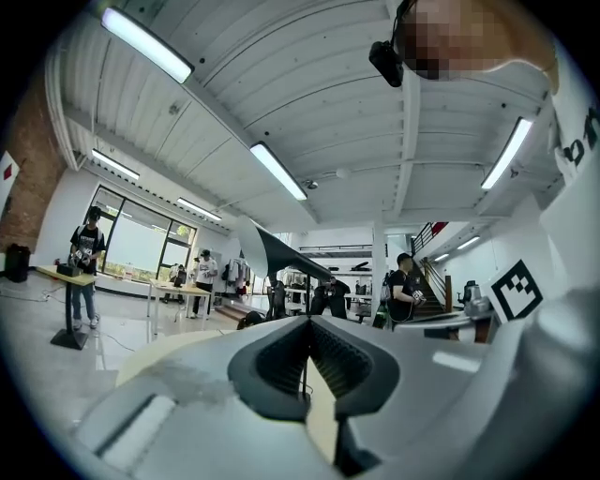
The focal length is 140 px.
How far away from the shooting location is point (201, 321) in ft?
6.616

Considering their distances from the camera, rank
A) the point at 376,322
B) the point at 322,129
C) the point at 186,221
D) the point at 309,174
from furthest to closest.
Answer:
1. the point at 186,221
2. the point at 309,174
3. the point at 376,322
4. the point at 322,129

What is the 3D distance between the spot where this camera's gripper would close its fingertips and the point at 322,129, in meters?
1.562

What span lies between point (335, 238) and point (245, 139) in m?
3.989

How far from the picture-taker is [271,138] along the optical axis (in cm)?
126.9

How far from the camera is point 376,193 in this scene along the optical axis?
6.404ft

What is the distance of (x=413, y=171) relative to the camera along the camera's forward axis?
4.564 feet

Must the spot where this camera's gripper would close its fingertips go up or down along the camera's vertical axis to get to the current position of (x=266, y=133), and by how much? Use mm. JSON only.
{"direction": "up", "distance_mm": 1187}

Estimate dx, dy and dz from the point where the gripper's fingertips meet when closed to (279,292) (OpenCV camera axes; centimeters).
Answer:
(-32.0, 62.2, 178.3)

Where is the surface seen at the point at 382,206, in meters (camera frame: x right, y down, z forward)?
(1.419, -0.651, 2.252)

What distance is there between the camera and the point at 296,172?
1733 millimetres

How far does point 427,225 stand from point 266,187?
527.5 cm

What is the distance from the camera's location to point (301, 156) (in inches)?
58.43

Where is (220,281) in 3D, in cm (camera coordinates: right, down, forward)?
(-232.7, 109.2, 364.1)

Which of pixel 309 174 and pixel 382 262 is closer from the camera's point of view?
pixel 309 174

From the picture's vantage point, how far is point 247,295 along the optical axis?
171.23 inches

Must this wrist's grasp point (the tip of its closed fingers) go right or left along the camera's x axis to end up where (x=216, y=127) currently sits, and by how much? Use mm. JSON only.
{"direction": "left", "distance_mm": 918}

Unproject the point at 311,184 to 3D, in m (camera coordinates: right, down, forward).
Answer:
(0.109, -0.688, 1.559)

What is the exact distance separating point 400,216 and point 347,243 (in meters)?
2.270

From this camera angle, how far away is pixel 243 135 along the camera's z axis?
1.135 meters

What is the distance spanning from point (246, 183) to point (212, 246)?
95.96 inches

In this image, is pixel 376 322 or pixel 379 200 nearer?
pixel 376 322

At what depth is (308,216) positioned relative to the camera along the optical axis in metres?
2.594

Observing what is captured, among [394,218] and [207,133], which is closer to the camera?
[207,133]

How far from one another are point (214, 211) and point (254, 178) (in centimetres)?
153.1

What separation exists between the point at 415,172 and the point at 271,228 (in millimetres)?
3032

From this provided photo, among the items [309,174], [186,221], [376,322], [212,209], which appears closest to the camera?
[376,322]
